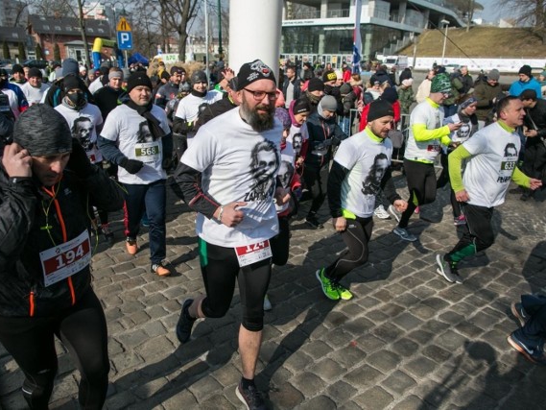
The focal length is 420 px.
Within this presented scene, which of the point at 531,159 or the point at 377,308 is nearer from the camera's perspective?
the point at 377,308

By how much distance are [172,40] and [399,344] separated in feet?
229

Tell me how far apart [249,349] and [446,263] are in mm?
3147

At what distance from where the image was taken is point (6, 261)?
195cm

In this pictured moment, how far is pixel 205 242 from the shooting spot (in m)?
2.98

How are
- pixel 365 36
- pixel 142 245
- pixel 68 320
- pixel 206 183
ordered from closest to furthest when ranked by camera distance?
pixel 68 320, pixel 206 183, pixel 142 245, pixel 365 36

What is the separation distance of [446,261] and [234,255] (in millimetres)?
3221

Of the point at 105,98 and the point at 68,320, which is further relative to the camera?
the point at 105,98

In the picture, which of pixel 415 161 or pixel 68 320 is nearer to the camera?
pixel 68 320

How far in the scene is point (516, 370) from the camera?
3.55 m

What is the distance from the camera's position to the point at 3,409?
297 cm

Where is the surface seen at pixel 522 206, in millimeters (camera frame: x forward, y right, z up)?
(7917, 4644, -35)

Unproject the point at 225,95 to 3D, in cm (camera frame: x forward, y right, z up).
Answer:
(542, -60, 140)

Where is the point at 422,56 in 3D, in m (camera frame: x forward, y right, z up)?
(62.71, 22.11, 21.98)

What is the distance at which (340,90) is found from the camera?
10334mm

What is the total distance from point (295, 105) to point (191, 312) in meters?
3.29

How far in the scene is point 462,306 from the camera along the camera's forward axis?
178 inches

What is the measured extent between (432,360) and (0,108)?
5.28 metres

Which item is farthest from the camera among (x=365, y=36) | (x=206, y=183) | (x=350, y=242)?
(x=365, y=36)

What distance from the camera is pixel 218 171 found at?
286cm

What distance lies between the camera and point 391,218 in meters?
7.29

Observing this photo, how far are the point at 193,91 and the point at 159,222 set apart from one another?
10.8 feet

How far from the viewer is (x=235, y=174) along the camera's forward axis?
2.86 meters
